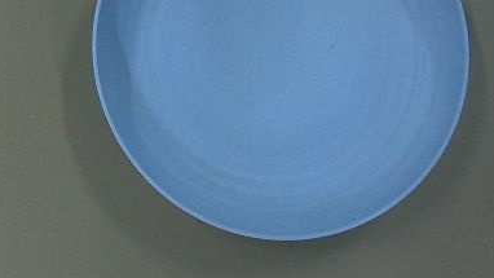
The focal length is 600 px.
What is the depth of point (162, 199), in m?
0.369
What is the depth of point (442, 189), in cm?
37.9
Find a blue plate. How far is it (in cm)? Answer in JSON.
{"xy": [281, 43], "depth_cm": 38.2}
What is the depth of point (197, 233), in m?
0.367
